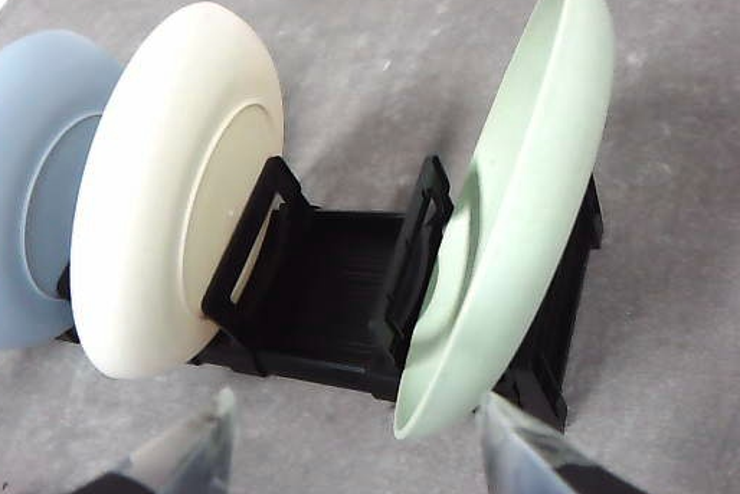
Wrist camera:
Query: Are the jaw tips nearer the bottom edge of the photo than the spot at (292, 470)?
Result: No.
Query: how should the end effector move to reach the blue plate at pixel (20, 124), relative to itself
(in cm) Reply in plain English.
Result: My fingers reach the blue plate once I move 17.3 cm left, 2.9 cm up and 22.7 cm forward.
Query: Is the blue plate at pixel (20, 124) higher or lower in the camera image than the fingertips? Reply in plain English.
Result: In the camera image, the blue plate at pixel (20, 124) appears higher than the fingertips.
